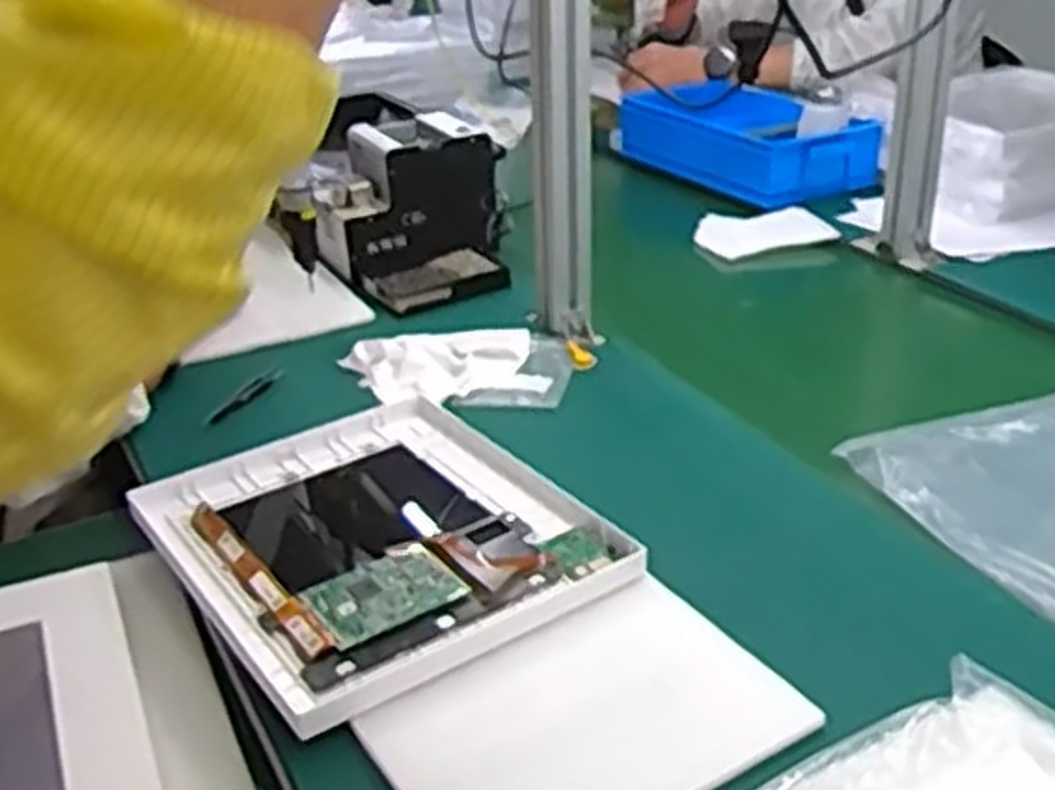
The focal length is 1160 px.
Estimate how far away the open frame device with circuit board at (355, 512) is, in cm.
84.3
